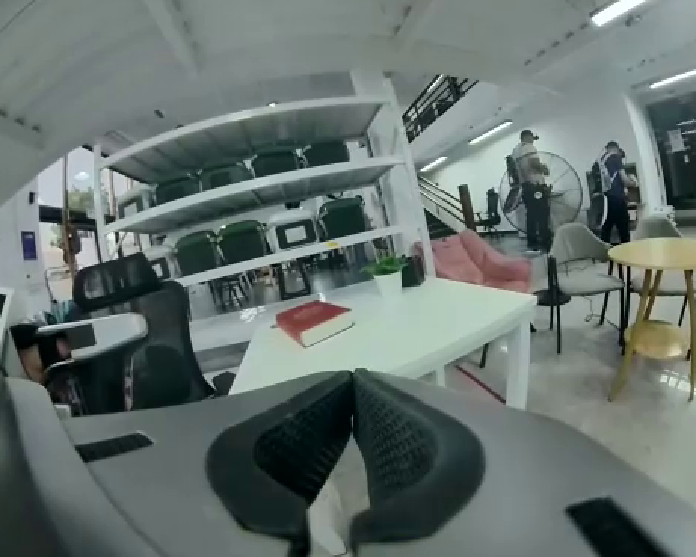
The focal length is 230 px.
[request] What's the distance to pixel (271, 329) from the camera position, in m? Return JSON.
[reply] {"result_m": 0.9}
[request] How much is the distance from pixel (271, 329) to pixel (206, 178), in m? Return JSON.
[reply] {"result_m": 1.0}
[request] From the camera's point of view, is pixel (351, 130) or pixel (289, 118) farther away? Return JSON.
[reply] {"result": "pixel (351, 130)"}
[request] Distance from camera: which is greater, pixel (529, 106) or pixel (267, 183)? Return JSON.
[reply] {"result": "pixel (529, 106)"}
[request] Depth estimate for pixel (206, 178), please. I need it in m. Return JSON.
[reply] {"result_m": 1.2}
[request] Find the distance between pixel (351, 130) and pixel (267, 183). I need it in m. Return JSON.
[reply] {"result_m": 1.0}
